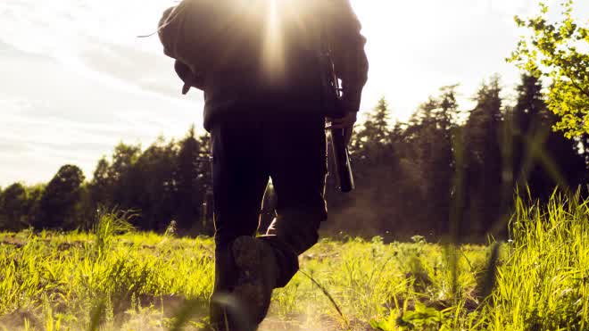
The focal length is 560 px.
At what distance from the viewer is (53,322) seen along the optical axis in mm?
2356

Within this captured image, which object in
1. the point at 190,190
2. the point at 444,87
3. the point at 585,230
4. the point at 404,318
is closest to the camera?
the point at 404,318

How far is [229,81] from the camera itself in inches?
108

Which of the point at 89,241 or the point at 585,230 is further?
the point at 89,241

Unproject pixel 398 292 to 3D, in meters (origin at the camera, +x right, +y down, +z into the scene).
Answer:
(0.71, 0.87, 3.77)

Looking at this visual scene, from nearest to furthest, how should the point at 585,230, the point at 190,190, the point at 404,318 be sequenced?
the point at 404,318, the point at 585,230, the point at 190,190

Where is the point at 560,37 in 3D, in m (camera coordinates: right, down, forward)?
(2.05, -0.99, 4.11)

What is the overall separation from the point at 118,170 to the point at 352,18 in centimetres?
6722

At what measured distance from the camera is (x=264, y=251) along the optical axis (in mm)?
2240

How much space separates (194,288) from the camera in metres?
3.57

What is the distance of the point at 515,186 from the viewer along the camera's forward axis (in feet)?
12.7

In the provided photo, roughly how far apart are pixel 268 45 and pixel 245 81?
209 mm

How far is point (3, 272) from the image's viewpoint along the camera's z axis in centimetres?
338

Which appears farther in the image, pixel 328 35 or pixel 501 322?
pixel 328 35

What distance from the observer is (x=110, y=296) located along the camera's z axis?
313 cm

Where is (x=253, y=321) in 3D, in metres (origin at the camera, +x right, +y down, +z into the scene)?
(-0.15, 0.61, 2.24)

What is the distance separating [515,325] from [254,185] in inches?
54.0

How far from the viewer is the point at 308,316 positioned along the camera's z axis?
3133 millimetres

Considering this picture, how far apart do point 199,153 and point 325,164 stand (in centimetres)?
4946

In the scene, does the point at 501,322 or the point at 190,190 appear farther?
the point at 190,190

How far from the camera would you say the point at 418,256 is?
426 cm

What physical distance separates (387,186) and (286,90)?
32.6 metres

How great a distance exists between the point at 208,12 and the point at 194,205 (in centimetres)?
4526
